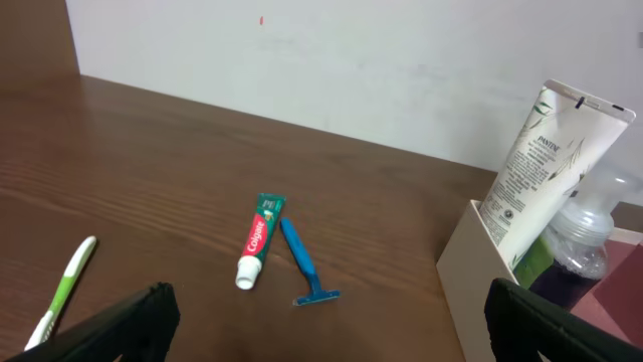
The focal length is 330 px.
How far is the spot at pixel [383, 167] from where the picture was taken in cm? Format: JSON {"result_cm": 54.1}
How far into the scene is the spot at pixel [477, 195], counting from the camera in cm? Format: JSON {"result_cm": 52.1}
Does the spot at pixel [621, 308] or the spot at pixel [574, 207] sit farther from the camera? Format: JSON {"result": "spot at pixel [621, 308]"}
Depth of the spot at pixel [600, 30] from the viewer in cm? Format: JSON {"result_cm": 47.7}
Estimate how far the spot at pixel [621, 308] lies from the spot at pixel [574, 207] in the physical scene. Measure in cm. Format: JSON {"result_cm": 18.0}
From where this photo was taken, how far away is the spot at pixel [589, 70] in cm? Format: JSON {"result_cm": 50.5}
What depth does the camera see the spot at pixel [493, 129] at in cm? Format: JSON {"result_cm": 57.3}
